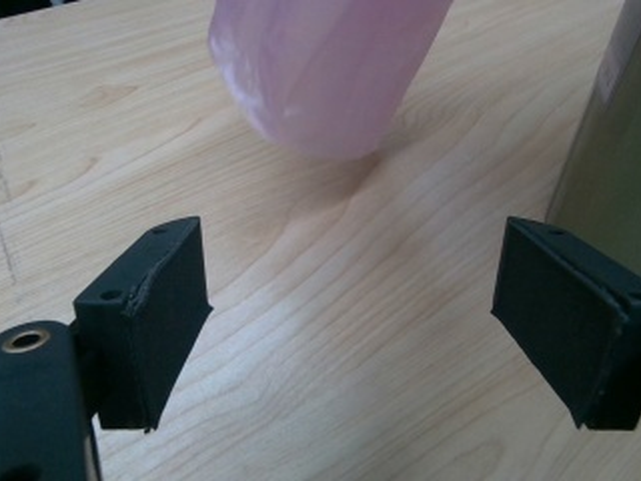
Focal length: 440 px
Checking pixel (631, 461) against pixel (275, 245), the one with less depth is pixel (631, 461).
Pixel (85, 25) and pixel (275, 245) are 30.1 centimeters apart.
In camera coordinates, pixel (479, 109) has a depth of 26.7 centimeters.
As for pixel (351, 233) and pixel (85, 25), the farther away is pixel (85, 25).
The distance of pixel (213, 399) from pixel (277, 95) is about 12.2 centimeters.
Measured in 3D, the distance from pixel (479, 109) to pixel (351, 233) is 13.1 centimeters.
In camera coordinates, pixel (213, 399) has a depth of 15.1 centimeters.
